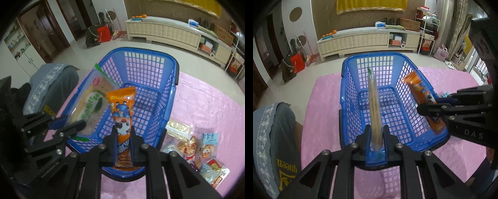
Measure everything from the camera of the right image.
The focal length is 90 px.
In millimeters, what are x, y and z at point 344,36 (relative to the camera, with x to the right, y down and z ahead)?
(-455, -904, 998)

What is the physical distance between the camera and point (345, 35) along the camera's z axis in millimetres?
987

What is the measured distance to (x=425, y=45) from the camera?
125.1cm

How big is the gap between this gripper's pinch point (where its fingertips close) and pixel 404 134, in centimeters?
12.4

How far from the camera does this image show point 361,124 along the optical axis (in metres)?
0.238

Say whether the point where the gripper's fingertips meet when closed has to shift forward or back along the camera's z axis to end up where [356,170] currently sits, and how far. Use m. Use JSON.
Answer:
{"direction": "forward", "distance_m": 0.037}

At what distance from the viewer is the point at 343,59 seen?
1.202 metres

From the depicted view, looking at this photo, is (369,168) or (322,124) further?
(322,124)

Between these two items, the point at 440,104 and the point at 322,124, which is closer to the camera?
the point at 440,104

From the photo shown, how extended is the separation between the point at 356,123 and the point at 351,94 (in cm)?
6.6

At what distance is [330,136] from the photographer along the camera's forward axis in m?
0.210

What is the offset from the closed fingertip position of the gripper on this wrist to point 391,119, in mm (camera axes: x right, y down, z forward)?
(40, 8, 116)

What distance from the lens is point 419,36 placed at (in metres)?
1.139

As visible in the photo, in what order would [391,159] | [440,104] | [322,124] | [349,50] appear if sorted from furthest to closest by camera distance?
[349,50], [322,124], [440,104], [391,159]

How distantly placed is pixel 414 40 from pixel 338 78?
1.501m

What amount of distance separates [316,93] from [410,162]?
353 millimetres

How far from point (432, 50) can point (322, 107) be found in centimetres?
190.0

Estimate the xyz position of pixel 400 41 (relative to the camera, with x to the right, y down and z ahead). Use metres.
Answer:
(0.365, -0.967, 1.227)

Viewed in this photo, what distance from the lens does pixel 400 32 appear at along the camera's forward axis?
3.544 feet

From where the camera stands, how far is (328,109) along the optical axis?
25.9 cm

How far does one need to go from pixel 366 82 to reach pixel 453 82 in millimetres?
438

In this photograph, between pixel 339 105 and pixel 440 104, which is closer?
pixel 440 104

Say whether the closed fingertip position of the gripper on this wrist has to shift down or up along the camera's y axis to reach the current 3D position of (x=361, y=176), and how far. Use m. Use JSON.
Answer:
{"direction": "down", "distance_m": 0.130}

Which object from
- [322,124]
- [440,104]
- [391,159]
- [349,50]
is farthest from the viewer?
[349,50]

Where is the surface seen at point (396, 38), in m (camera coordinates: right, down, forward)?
(0.304, -1.001, 1.178)

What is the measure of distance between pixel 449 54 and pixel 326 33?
236.9cm

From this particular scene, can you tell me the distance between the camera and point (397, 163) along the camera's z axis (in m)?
0.061
